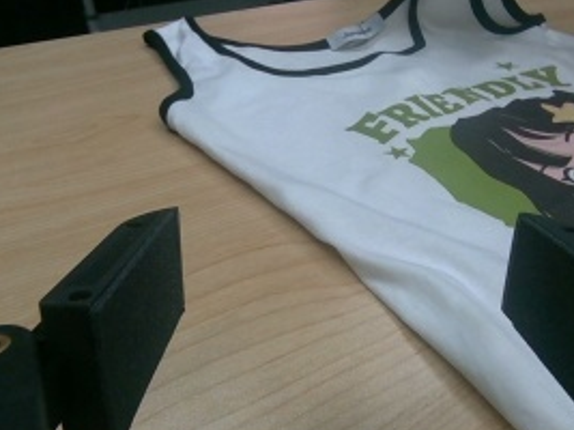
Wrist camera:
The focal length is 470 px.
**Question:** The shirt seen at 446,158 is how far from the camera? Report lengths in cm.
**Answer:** 23.7 cm.

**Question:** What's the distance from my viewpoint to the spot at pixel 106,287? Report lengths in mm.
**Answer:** 70 mm.

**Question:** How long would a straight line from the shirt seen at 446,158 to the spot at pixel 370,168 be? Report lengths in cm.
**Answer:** 4.2 cm.

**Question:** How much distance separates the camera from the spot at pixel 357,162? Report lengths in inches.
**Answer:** 9.2 in.

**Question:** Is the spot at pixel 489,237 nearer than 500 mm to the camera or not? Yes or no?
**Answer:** Yes.

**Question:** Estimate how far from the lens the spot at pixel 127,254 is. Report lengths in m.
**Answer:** 0.079 m.

